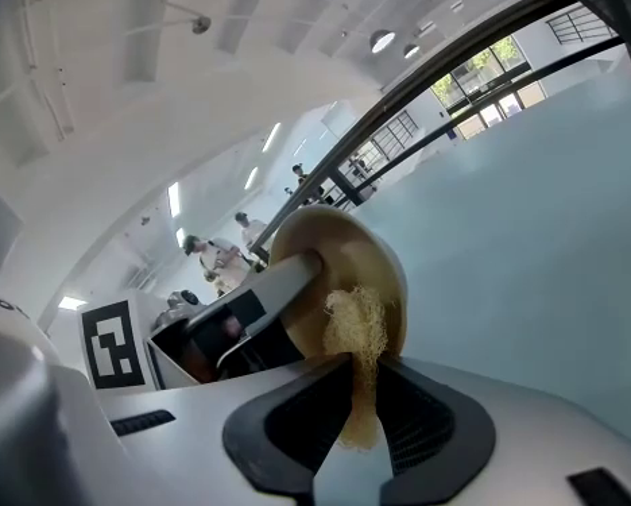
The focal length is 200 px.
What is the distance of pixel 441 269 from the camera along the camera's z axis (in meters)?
0.224

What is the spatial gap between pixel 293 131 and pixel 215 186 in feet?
8.603

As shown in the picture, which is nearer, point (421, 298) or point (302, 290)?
point (302, 290)

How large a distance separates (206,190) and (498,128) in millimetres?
5613

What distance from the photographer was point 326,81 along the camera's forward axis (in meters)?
3.738

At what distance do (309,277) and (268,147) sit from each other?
6257 millimetres

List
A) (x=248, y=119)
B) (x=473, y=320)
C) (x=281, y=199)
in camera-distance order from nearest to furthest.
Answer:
(x=473, y=320), (x=248, y=119), (x=281, y=199)

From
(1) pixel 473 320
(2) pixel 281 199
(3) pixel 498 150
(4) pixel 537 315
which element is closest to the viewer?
(4) pixel 537 315

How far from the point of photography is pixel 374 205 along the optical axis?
678mm

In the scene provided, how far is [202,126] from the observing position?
2.290m

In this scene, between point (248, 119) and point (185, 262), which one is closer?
point (248, 119)

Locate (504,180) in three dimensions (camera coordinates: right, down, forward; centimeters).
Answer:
(28.4, -11.6, 21.8)

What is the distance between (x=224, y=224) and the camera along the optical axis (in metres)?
5.684

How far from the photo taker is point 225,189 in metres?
5.328

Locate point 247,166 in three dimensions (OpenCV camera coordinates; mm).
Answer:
(-1920, -2328, 5403)

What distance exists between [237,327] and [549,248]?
26.6cm

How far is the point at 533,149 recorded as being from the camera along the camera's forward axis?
7.69 inches

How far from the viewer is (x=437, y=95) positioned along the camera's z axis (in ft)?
14.835

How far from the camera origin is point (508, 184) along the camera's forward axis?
0.677ft

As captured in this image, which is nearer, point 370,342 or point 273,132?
point 370,342

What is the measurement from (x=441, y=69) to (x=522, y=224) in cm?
66.8

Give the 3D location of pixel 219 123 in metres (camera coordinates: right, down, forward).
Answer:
(-1.344, -1.683, 2.427)

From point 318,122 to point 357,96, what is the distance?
1296 millimetres
